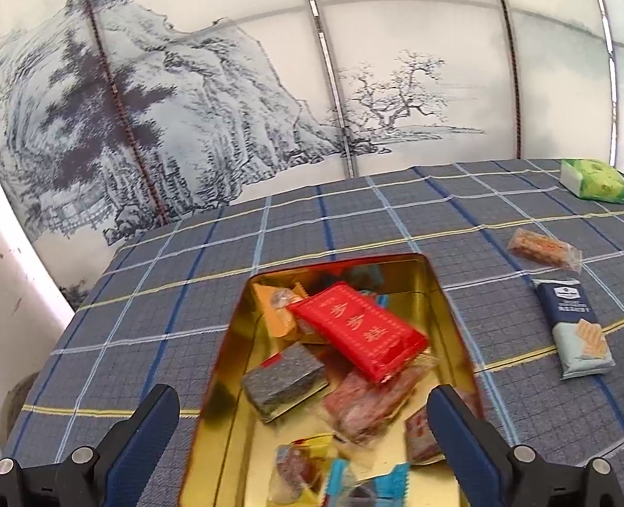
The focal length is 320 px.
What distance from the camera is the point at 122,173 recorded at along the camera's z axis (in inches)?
27.27

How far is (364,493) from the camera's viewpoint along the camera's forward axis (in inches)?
5.39

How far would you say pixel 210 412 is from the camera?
0.190 meters

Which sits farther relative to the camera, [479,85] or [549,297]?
[479,85]

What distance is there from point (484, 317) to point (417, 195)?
1.017 ft

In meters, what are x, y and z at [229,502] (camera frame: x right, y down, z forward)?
(-0.056, 0.167, 0.162)

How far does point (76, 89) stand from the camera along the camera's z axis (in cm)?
54.9

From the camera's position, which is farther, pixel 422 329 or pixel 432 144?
pixel 432 144

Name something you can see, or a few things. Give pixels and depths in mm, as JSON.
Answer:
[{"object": "grey block", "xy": [285, 389], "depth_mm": 216}, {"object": "red packet", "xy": [360, 330], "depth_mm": 236}, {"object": "painted landscape screen", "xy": [202, 103], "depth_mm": 655}, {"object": "loose packets", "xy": [571, 327], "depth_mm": 208}]

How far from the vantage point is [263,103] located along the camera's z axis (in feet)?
2.238

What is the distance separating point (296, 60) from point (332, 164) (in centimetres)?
27.8

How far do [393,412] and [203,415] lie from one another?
130 mm

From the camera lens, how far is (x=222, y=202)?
0.785 metres

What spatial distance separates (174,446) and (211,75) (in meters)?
0.718

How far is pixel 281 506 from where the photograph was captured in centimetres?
14.9

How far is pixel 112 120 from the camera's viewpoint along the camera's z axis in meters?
0.619

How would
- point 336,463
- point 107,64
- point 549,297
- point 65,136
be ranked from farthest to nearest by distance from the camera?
point 65,136 > point 107,64 > point 549,297 > point 336,463

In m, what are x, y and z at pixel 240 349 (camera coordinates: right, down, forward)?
(-0.062, 0.081, 0.259)
